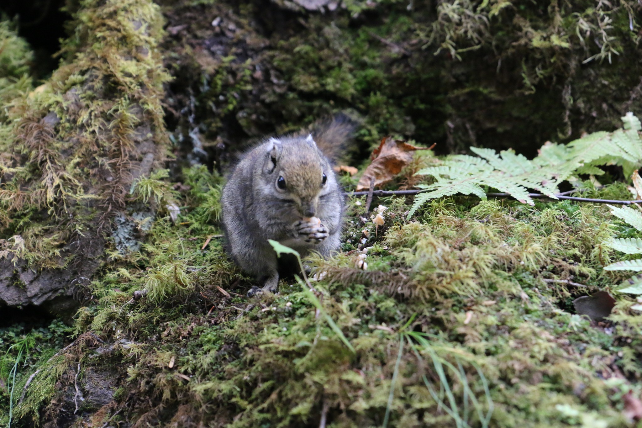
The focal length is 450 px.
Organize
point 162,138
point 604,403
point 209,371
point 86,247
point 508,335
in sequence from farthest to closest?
point 162,138 > point 86,247 > point 209,371 > point 508,335 > point 604,403

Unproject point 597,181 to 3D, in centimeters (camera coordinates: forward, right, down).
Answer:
(480, 296, -35)

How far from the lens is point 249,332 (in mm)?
3146

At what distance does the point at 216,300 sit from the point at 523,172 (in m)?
3.15

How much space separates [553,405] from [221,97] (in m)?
5.05

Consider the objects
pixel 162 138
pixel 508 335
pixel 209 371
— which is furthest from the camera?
pixel 162 138

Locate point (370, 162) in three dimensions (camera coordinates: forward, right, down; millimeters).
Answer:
(5203, 580, -596)

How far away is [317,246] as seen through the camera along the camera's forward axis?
392cm

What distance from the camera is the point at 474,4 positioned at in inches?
213

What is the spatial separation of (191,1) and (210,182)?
2.63m

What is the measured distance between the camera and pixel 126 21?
5156 mm

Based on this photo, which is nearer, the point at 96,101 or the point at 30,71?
the point at 96,101

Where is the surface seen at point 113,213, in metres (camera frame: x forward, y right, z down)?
(4.51, -2.08, 0.00)

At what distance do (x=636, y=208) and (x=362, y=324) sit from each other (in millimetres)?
2856

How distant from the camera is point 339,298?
3072 millimetres

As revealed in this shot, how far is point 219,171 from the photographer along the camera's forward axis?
580 cm

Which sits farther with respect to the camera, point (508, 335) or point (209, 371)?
point (209, 371)

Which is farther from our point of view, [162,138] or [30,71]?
[30,71]

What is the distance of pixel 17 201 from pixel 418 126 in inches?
186

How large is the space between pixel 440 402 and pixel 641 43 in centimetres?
498

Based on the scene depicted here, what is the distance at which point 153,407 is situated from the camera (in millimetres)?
3180

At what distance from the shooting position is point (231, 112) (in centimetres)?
593

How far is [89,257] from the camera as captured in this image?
4.34 m
